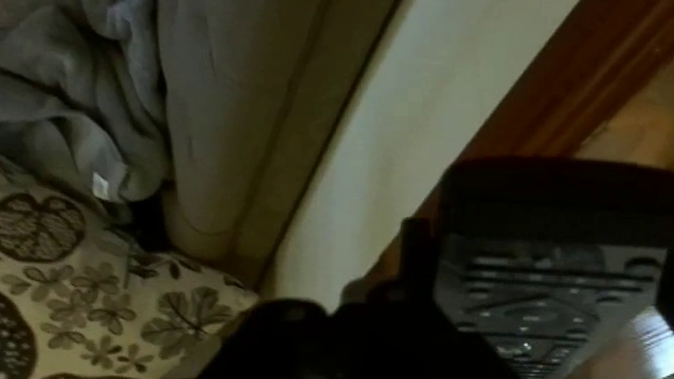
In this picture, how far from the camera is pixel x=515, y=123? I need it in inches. 9.7 inches
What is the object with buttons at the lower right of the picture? It is a dark remote control.
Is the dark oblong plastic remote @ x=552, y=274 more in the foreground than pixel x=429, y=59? Yes
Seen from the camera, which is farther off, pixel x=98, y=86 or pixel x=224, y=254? Pixel x=224, y=254
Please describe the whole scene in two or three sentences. The scene is a dimly lit, tilted close-up view of an indoor space. On the left are a grey soft cloth, a plain greyish-brown fabric surface and a cream fabric with a dark floral pattern. A pale strip and a brown wooden edge run diagonally across the view, with a dark remote control at the right and a dark gripper at the bottom.
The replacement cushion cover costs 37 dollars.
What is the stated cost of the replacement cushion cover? The stated cost is 37 dollars.
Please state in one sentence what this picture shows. The picture shows a dark remote control near a dark gripper, with a wooden edge, a pale strip and several fabrics beside them.
